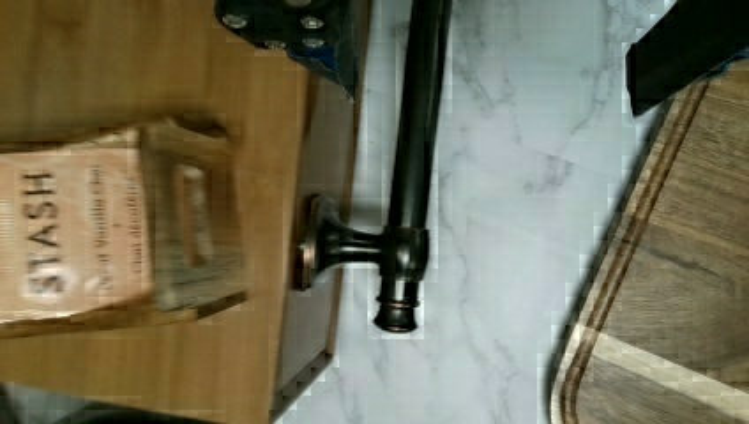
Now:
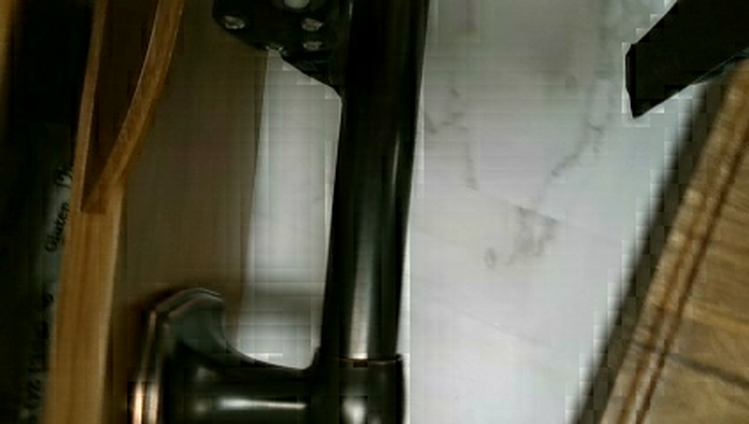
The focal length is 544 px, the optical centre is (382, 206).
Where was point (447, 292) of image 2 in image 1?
[500, 208]
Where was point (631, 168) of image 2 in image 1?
[622, 129]
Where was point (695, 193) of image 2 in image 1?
[659, 144]
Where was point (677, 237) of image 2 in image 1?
[646, 172]
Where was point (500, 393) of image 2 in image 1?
[532, 270]
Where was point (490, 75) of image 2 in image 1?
[530, 68]
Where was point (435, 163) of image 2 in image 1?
[494, 127]
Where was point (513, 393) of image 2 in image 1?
[540, 270]
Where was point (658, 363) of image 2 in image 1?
[630, 250]
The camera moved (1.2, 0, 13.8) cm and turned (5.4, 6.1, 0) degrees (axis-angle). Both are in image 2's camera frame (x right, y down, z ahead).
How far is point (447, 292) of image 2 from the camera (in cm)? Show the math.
Match in image 1: (500, 208)
Lens distortion: small
Corrected for the turn = (500, 208) rotated by (-5.4, -6.1, 0) degrees = (441, 259)
Shift in y = 259 - 292 = -33 px
Pixels from centre = 259 - 206 = 53 px
Depth = (focal length * move down - pixels from centre * move ahead) / shift = (544 * 0 - 53 * 13.8) / (-33) = (0 - 731.4) / (-33) = -731.4 / (-33) = 22.2 cm
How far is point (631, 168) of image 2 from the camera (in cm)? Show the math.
Match in image 1: (622, 129)
Lens distortion: small
Corrected for the turn = (622, 129) rotated by (-5.4, -6.1, 0) degrees = (554, 183)
Shift in x = 554 - 631 = -77 px
Pixels from centre = 554 - 382 = 172 px
Depth = (focal length * move right - pixels from centre * move ahead) / shift = (544 * 1.2 - 172 * 13.8) / (-77) = (652.8 - 2373.6) / (-77) = -1720.8 / (-77) = 22.3 cm
